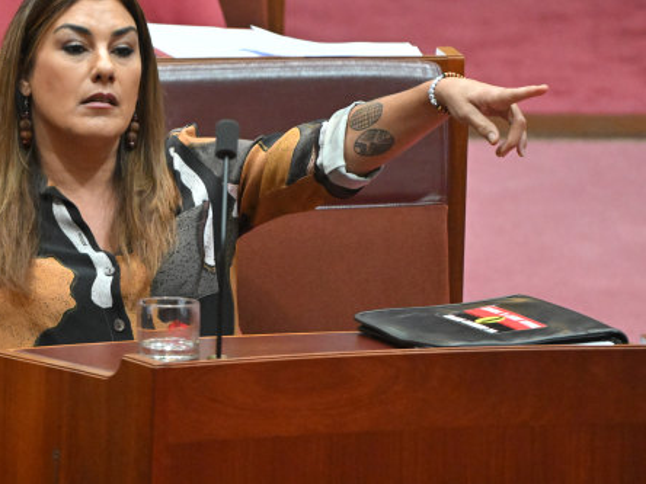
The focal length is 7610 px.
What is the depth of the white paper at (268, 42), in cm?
1094.4
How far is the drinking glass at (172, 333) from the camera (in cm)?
972.9
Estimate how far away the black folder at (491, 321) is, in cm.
985.4
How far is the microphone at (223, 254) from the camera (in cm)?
977.9
